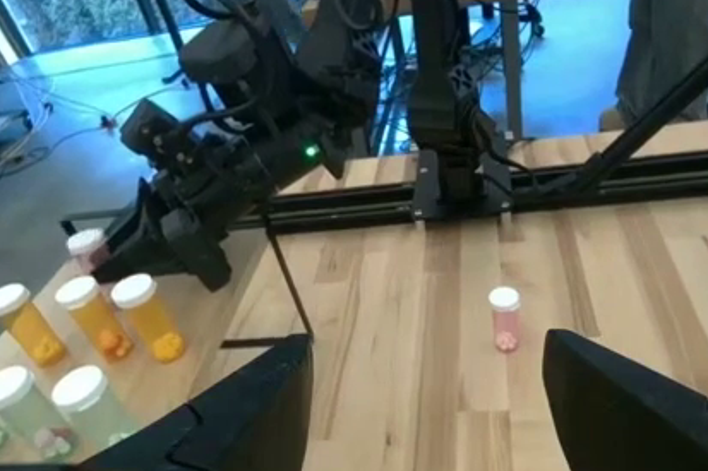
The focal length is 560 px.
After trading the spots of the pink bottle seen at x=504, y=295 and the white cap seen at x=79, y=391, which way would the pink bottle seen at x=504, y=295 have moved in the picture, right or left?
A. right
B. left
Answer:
B. left
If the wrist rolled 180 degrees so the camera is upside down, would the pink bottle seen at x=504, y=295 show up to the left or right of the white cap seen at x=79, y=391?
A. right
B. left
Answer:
B. left
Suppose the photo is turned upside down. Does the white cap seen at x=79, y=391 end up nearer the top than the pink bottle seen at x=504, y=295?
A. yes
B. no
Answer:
A. yes
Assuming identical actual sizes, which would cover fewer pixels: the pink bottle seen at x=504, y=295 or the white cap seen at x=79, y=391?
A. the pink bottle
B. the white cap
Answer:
A. the pink bottle
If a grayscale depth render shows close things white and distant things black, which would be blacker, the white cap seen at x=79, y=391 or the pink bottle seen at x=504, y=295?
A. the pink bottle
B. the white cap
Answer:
A. the pink bottle
